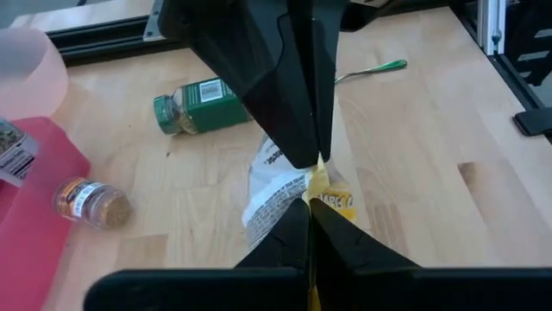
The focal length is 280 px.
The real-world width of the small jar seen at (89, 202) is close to 3.7 centimetres.
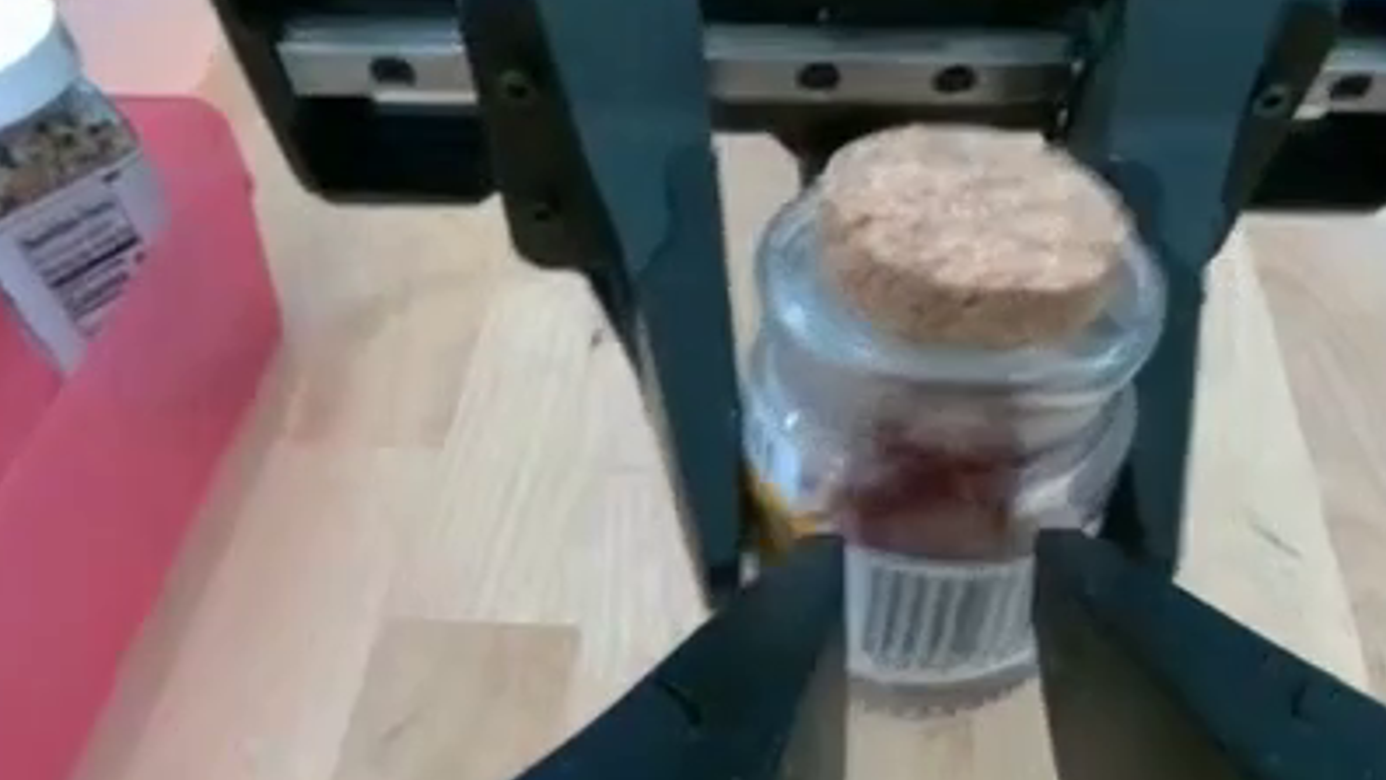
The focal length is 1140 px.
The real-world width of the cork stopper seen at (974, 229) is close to 2.7 centimetres.
